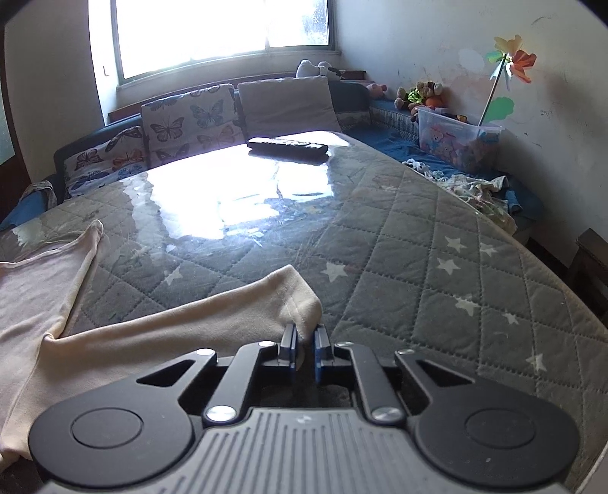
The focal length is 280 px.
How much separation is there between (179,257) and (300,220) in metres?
0.132

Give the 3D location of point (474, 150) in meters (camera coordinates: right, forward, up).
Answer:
(0.797, 1.067, 0.524)

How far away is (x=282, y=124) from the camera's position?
5.279ft

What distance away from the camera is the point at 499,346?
159 mm

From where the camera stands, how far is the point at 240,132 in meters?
1.585

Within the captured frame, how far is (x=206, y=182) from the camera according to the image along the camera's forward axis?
0.409 meters

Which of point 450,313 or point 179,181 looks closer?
point 450,313

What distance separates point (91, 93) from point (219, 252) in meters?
2.031

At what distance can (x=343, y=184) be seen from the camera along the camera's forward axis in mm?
365

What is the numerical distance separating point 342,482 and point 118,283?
0.275 m

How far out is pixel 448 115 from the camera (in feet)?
4.050

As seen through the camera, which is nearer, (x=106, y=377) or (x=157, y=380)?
(x=157, y=380)

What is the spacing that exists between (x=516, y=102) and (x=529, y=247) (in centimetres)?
73.7

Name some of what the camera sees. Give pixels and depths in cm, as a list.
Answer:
- black remote control (288, 146): 47.2 cm

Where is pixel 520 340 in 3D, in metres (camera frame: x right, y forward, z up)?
(0.161, 0.159, -0.058)

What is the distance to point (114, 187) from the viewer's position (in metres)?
0.460

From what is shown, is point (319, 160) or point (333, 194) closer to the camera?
point (333, 194)

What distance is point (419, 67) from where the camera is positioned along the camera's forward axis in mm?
1421
